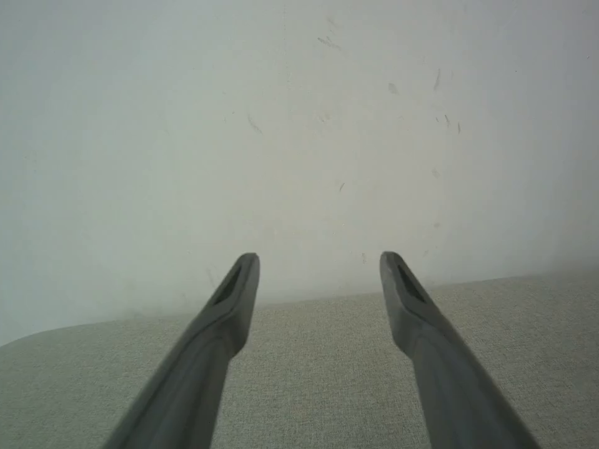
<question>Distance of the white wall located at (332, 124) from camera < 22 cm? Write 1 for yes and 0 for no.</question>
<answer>0</answer>
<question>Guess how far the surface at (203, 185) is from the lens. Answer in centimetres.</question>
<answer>46.4 cm.</answer>
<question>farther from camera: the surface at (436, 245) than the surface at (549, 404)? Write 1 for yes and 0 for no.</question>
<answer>1</answer>
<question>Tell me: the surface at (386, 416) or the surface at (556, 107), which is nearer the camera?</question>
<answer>The surface at (386, 416).</answer>
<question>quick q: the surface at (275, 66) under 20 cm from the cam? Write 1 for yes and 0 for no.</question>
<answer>0</answer>
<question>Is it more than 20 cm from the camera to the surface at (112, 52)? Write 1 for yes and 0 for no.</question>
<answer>1</answer>
